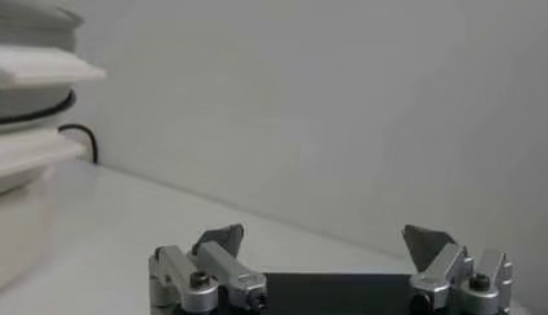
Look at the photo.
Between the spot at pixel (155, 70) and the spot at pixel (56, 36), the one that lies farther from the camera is the spot at pixel (155, 70).
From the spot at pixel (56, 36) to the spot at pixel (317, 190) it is 37cm.
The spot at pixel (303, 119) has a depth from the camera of 56cm.
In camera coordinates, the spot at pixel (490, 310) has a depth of 15cm.
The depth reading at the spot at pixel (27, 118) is 31cm.
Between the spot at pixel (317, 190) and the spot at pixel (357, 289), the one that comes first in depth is the spot at pixel (357, 289).
